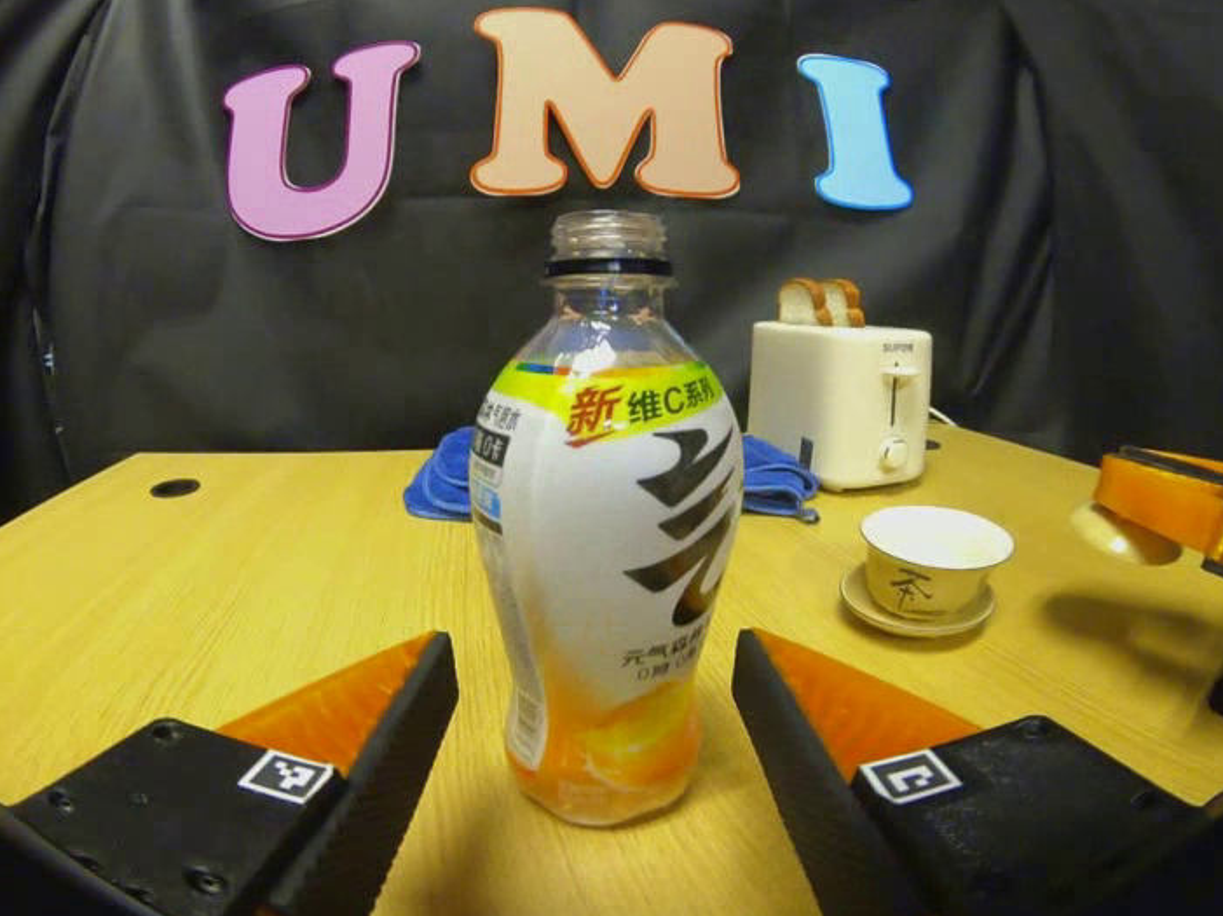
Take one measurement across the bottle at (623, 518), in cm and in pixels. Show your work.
Real size ≈ 6.1 cm
Endpoints: (473, 518), (737, 518)
Size in the image = 737 − 473 = 264 px
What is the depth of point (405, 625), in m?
0.273
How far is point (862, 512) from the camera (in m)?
0.456
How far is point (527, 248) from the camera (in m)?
0.686
